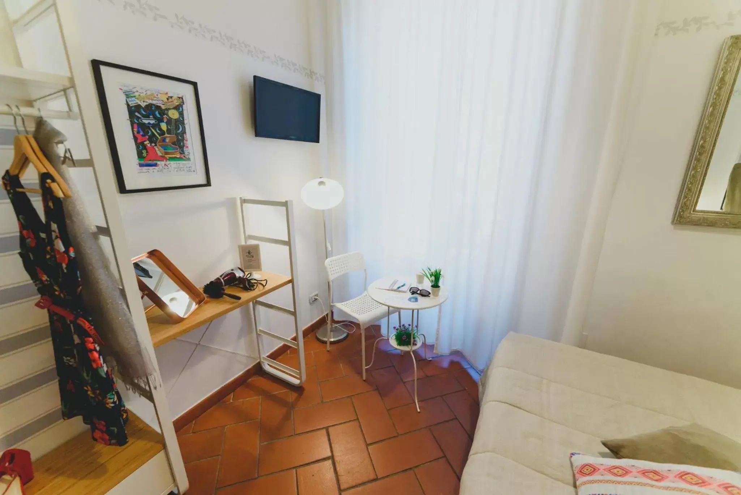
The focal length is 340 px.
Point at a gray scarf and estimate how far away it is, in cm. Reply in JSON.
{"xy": [100, 280], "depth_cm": 123.4}
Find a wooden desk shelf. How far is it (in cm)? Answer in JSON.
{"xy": [209, 310], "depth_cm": 167.5}
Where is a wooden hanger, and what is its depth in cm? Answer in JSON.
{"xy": [38, 162], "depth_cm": 109.6}
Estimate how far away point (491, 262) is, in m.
2.26
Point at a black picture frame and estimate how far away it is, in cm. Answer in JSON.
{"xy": [112, 134], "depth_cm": 150.1}
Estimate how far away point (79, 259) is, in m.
1.23
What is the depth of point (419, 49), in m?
2.23
